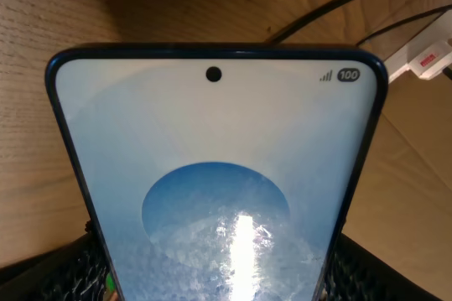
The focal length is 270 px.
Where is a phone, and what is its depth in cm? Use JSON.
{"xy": [218, 132], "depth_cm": 6.6}
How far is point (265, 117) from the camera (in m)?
0.064
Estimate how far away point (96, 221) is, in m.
0.080
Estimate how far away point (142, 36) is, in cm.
13.3
